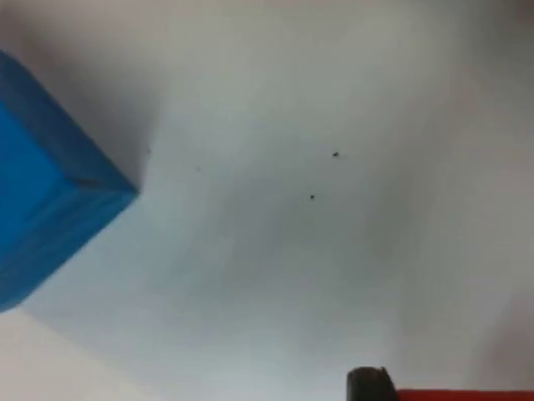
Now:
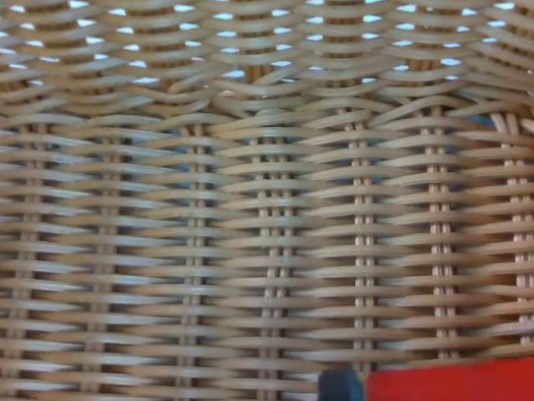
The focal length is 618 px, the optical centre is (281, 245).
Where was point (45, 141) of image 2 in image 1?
out of view
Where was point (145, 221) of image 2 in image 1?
out of view
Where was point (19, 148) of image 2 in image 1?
out of view
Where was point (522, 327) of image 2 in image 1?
out of view
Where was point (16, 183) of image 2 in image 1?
out of view
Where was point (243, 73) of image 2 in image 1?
out of view
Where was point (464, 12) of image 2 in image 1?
out of view
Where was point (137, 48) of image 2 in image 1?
out of view
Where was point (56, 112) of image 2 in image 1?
out of view
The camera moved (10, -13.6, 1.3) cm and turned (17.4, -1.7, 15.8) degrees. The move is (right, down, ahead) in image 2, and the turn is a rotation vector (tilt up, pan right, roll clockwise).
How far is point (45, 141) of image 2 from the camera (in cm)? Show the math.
In image 1: out of view, so can't triangulate
Depth by eye ≈ 18.5 cm
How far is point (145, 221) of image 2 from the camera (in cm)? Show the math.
In image 1: out of view, so can't triangulate
Depth by eye ≈ 17.8 cm
